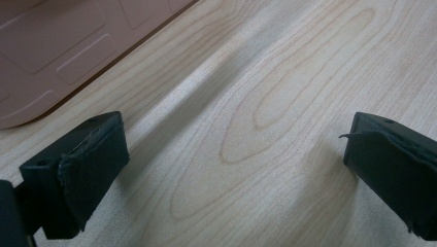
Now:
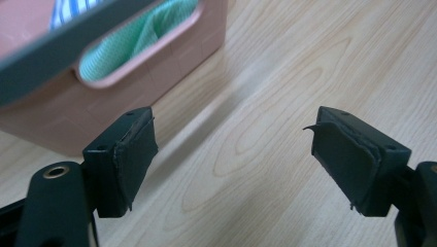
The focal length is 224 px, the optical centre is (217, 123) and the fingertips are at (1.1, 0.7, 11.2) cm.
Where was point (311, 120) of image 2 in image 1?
[365, 81]
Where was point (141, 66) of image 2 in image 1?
out of view
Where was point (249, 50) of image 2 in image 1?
out of view
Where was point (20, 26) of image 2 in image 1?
out of view
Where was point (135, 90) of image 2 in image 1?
[91, 19]
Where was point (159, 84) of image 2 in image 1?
[134, 19]
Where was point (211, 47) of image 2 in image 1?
out of view
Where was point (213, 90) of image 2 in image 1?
[218, 35]
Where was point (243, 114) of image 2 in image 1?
[264, 71]
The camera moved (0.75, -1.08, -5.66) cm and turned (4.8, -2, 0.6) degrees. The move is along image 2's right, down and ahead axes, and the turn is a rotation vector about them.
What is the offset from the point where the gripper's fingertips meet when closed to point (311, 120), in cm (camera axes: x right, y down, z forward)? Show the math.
Match in image 1: (365, 81)
Lens distortion: small
With the camera's turn undone = (365, 81) rotated by (-4.8, 2, -0.6) degrees = (374, 98)
Disparity in x = 374 − 311 = 63 px
Pixels from centre = 374 − 217 = 157 px
Depth = (focal length × move right − pixels from centre × move ahead) ÷ disparity = (224 × 0.75 − 157 × (-5.66)) ÷ 63 = (168 − (-888.62)) ÷ 63 = 1056.62 ÷ 63 = 16.8 cm
Right of the camera = (x − centre x) × depth ÷ focal length = (311 − 217) × 16.8 ÷ 224 = 7.0 cm
Down from the camera = (y − centre y) × depth ÷ focal length = (120 − 123) × 16.8 ÷ 224 = -0.2 cm
Offset = (right, down, depth) − fingertips = (7.0, -0.2, 16.8) − (1.1, 0.7, 11.2) = (5.9, -0.9, 5.6) cm
Between the fingers? no
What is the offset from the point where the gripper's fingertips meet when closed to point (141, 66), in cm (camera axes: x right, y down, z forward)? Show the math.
Match in image 1: out of view, so can't triangulate
Depth by eye ≈ 13.7 cm
Right of the camera = (x − centre x) × depth ÷ focal length = (141 − 217) × 13.7 ÷ 224 = -4.6 cm
Down from the camera = (y − centre y) × depth ÷ focal length = (66 − 123) × 13.7 ÷ 224 = -3.5 cm
Offset = (right, down, depth) − fingertips = (-4.6, -3.5, 13.7) − (1.1, 0.7, 11.2) = (-5.7, -4.2, 2.5) cm
Between the fingers? no
